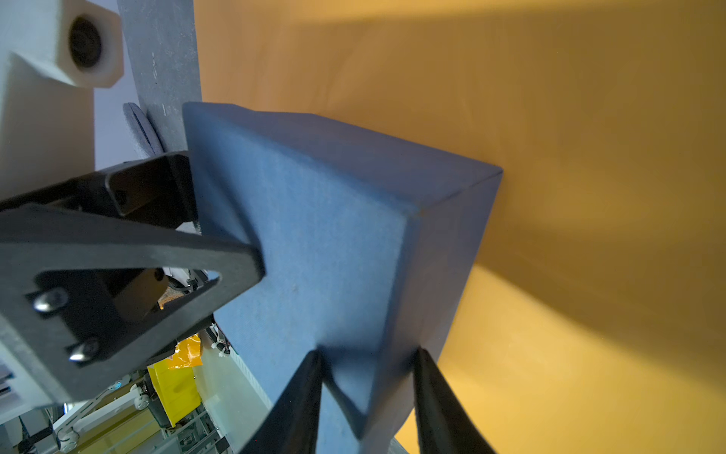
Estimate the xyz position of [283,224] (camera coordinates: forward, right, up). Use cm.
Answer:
(8.9, -2.9, -0.2)

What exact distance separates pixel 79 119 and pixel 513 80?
205mm

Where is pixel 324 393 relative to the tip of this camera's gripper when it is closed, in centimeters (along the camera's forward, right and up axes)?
(0.0, -1.5, -1.1)

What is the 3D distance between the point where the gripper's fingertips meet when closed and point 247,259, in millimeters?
58

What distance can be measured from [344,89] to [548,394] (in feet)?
0.580

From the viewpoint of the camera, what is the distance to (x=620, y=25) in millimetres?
76

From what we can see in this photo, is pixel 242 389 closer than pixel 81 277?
No

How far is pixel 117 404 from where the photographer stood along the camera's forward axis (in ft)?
3.260

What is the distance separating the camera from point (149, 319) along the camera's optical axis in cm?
10.4

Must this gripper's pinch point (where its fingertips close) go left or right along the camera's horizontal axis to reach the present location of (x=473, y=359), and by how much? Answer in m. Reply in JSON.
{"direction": "right", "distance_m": 0.057}

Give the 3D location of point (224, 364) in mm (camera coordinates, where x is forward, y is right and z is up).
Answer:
(498, -280, -269)

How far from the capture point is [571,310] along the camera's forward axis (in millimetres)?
101

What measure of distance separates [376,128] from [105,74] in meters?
0.135

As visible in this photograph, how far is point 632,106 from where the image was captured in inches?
3.08

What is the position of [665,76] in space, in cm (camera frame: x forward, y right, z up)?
(7.3, 8.6, 3.8)

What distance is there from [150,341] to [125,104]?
54.3 centimetres

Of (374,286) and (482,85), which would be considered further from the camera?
(482,85)

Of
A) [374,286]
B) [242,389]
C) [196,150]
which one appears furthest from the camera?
[242,389]

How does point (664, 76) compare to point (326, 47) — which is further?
point (326, 47)

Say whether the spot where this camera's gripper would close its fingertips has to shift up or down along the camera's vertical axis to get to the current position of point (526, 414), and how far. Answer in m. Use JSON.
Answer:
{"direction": "down", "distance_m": 0.038}

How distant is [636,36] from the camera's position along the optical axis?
0.245ft

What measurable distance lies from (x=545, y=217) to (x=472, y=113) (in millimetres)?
49

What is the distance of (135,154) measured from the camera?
0.531m

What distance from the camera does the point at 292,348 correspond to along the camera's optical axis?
0.341 feet

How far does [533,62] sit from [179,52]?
378mm

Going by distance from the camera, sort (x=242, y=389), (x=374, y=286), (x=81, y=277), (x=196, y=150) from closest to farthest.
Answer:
(x=374, y=286), (x=81, y=277), (x=196, y=150), (x=242, y=389)

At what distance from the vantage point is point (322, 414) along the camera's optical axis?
98 mm
